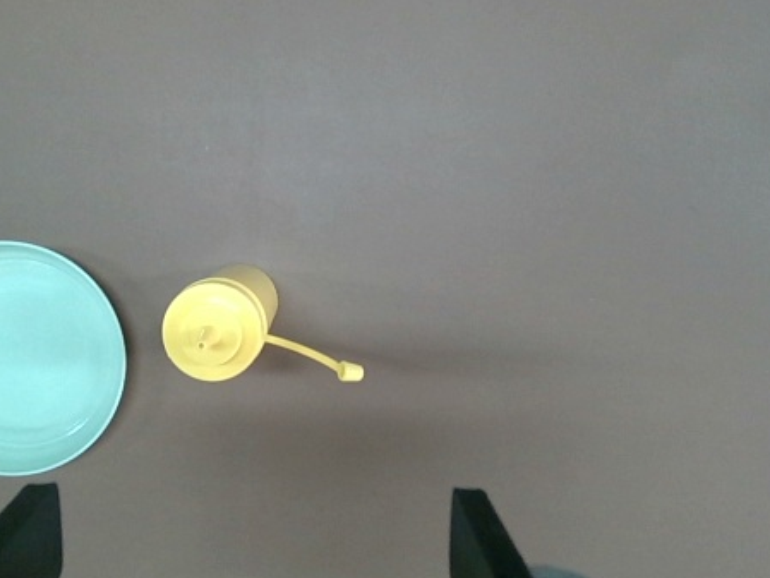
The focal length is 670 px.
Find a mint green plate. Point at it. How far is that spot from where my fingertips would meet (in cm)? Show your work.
Where the fingertips would meet: pixel (262, 505), depth ≈ 16.4 cm
Mint green plate: pixel (6, 342), depth ≈ 56.7 cm
Ahead = object depth − fingertip depth = 56.7 − 16.4 = 40.3 cm
Right of the fingertips ≈ -24.7 cm
Down from the fingertips ≈ 0.8 cm
Straight-line distance = √(ahead² + right² + down²) = √(40.3² + (-24.7)² + 0.8²) = 47.3 cm
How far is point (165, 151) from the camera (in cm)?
56.2
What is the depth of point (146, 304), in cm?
57.0
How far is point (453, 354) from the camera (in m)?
0.57
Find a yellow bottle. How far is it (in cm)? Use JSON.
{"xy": [216, 325], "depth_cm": 39.9}
